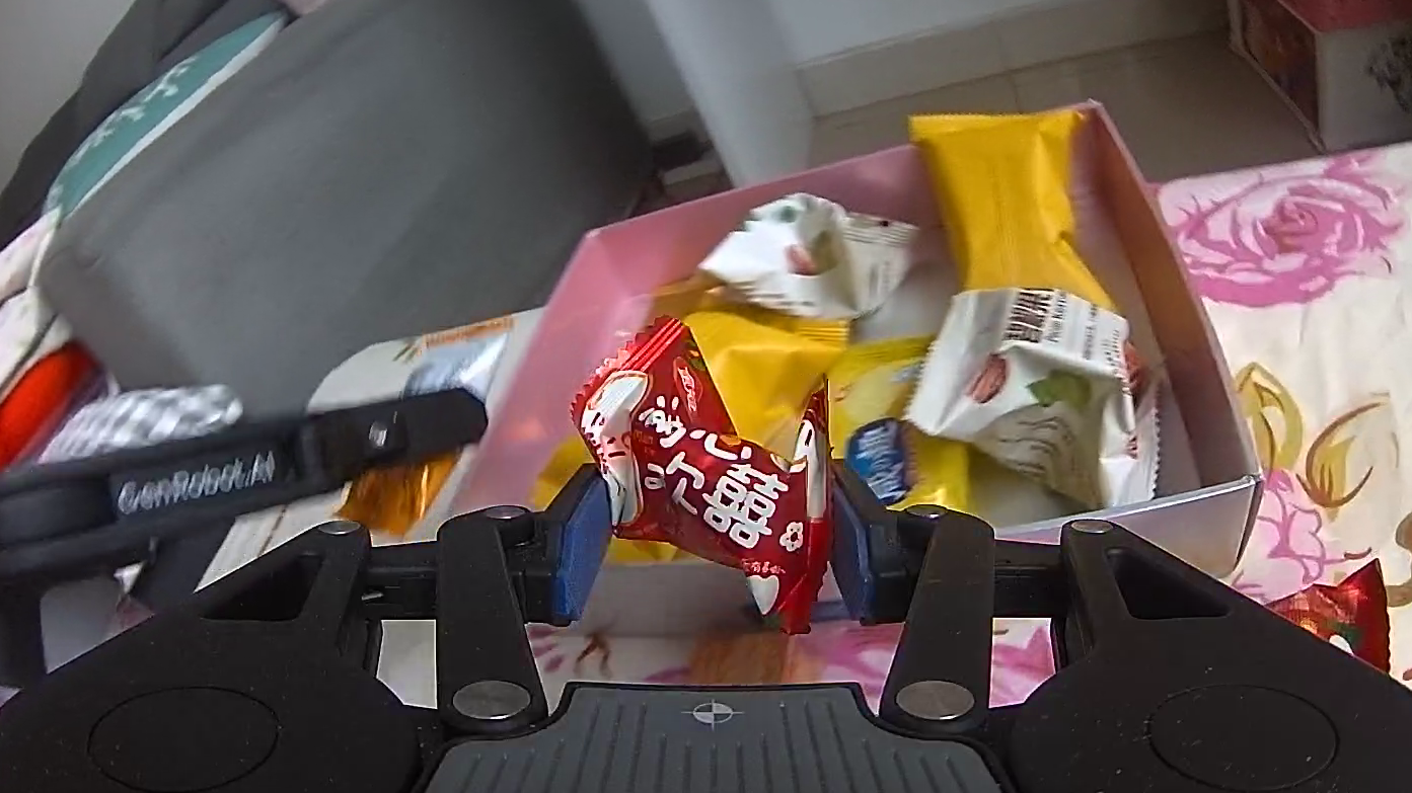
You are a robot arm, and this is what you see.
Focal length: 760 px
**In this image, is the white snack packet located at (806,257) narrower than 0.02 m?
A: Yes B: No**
B

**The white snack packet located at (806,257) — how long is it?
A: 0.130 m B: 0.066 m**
B

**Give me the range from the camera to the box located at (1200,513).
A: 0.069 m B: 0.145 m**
B

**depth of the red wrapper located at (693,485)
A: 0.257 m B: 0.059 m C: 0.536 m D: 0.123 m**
D

